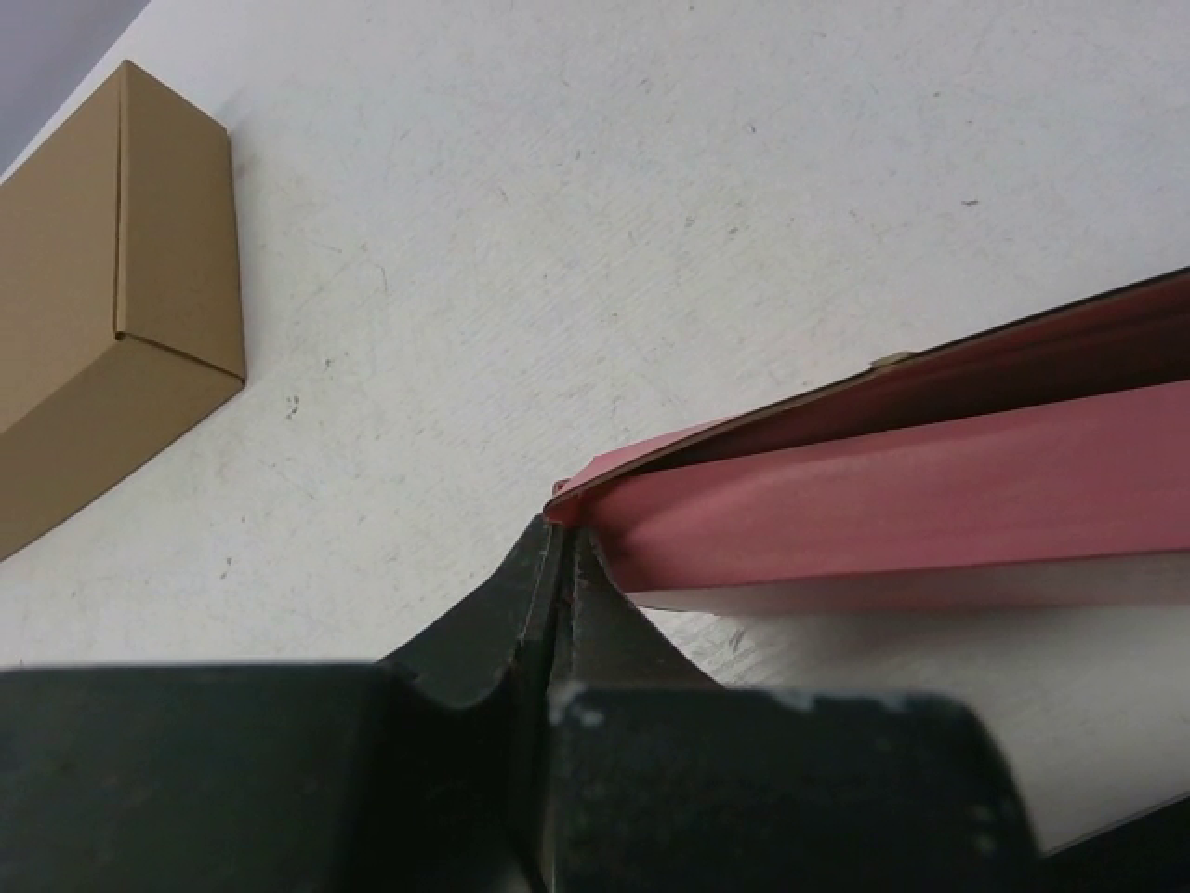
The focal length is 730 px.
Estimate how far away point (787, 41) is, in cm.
24.4
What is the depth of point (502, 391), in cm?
26.8
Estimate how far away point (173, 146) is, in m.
0.379
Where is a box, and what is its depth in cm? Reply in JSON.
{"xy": [121, 333], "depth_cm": 30.4}
